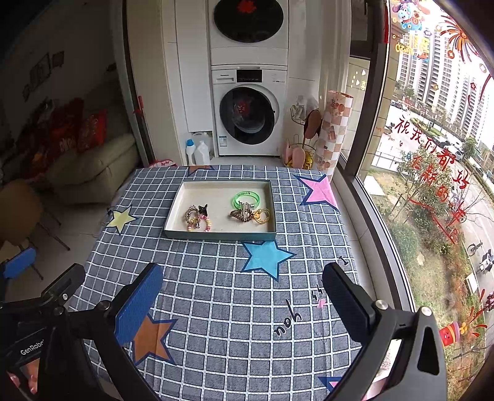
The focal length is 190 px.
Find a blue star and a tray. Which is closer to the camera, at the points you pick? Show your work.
Blue star: pixel (266, 256), depth ≈ 44.7 cm
Tray: pixel (215, 192), depth ≈ 60.3 cm
Comparison: 44.7 < 60.3
Closer to the camera: blue star
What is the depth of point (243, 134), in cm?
149.6
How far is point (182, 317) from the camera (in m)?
0.34
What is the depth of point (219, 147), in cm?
168.2
